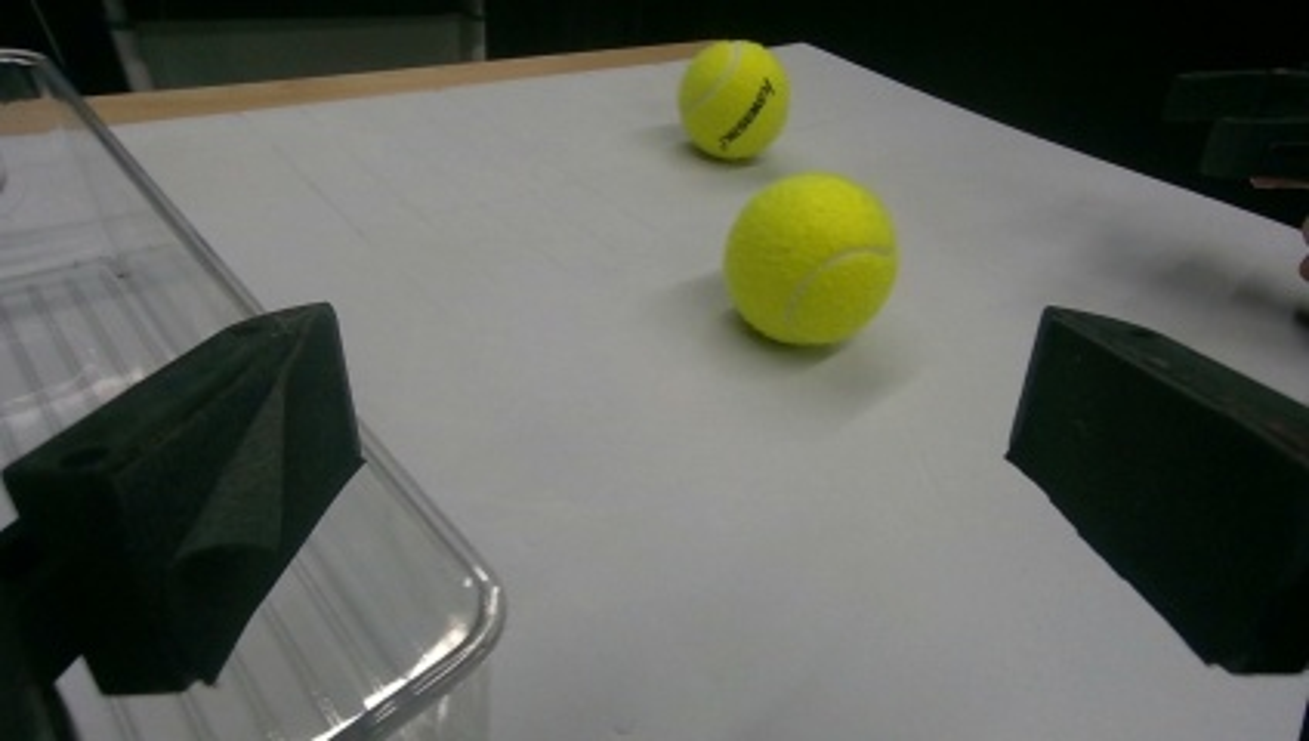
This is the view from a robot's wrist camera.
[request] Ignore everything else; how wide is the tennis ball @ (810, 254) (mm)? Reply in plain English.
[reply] Just about 63 millimetres.
